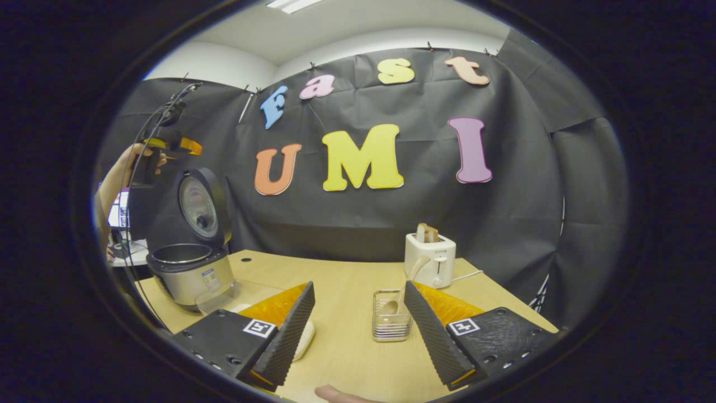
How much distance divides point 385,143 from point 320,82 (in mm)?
674

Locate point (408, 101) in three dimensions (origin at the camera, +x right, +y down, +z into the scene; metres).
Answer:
(0.234, -0.579, 0.627)

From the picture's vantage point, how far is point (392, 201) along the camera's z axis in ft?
2.267

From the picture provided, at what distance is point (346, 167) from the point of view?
74.8cm

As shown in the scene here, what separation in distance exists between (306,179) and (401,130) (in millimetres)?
492

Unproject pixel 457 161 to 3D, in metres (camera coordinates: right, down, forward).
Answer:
(0.376, -0.236, 0.571)

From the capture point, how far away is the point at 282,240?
2.953ft

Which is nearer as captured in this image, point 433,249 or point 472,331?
point 472,331

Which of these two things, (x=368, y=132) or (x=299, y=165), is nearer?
(x=368, y=132)

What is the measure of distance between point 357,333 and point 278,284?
0.357 m

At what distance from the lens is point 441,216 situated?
64.3cm

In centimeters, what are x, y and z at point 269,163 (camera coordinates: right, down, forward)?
(-47.1, -34.4, 90.3)

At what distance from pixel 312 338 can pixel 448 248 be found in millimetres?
413

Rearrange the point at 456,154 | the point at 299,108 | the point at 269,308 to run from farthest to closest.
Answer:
the point at 299,108, the point at 456,154, the point at 269,308

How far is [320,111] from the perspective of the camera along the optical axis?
2.592ft

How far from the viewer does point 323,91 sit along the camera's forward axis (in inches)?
31.33

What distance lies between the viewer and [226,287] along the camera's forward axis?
14.59 inches

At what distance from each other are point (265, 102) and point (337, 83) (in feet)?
1.943

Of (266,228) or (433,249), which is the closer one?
(433,249)

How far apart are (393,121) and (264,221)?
84.1cm

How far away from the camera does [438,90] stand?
562mm

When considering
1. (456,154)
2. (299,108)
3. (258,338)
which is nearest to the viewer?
(258,338)

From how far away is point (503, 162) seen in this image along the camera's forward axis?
51.0 cm
